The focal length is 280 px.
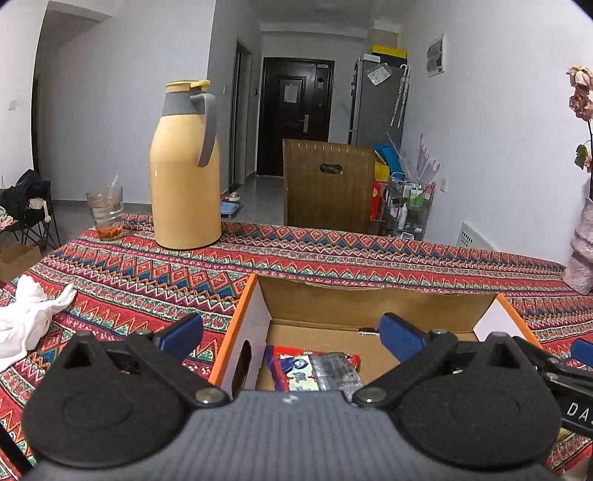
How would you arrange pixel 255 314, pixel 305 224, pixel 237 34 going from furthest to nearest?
pixel 237 34
pixel 305 224
pixel 255 314

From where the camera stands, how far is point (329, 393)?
6.1cm

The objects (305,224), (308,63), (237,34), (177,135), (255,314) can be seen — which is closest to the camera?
(255,314)

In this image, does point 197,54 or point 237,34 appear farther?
point 237,34

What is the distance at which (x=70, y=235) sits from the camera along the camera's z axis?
212.1cm

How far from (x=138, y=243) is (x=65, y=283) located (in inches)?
7.22

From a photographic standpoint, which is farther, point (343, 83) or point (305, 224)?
point (343, 83)

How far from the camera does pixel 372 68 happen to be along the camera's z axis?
2.40 metres

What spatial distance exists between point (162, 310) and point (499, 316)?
446mm

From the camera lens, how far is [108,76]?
2.14 m

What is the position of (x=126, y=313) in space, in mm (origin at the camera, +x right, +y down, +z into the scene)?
(-223, 89, 317)

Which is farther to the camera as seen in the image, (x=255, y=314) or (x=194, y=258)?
(x=194, y=258)

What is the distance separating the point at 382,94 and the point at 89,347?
122.84 inches

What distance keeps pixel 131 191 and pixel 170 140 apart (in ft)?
9.35

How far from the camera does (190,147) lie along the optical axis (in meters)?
0.42

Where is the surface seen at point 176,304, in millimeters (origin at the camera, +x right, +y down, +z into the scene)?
(-158, 78, 351)

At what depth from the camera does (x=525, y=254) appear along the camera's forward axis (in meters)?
0.83

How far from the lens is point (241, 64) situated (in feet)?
10.60

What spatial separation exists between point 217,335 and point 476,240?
4.598 ft

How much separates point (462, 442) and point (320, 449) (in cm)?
2.9

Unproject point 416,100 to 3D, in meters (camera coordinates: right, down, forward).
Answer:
(1.188, -1.409, 2.192)

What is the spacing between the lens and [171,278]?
40.6 cm

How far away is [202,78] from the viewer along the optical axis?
219.0 centimetres
